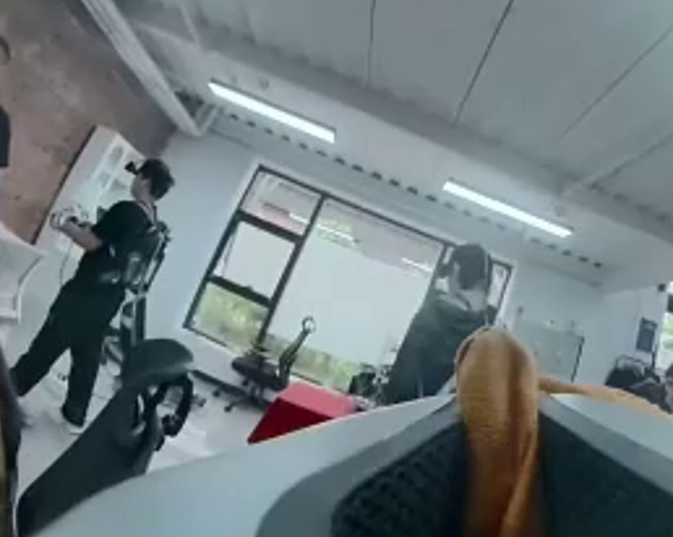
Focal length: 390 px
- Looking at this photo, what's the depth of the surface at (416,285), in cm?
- Approximately 487.5 cm
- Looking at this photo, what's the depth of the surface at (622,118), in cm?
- Approximately 179.7 cm
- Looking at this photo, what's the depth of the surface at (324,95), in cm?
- Approximately 290.5 cm
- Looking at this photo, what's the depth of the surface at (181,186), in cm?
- Approximately 489.4 cm
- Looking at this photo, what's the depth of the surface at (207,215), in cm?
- Approximately 488.4 cm
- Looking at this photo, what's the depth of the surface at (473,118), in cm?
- Approximately 262.0 cm
